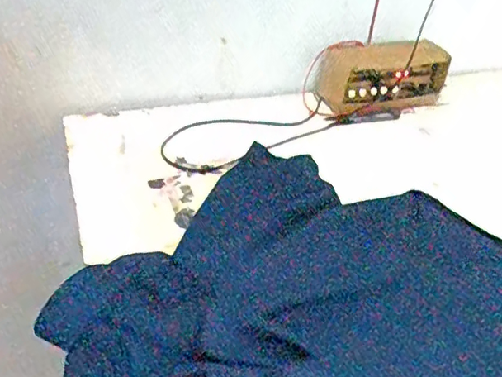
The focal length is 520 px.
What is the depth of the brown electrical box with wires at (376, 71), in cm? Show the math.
Opposite edges: (315, 83), (448, 69)
Actual size ≈ 20.4 cm
Apparent size = √((448 - 315)² + (83 - 69)²) = 134 px
Distance from the camera = focal length · actual size / apparent size = 520 · 20.4 / 134 = 79.2 cm
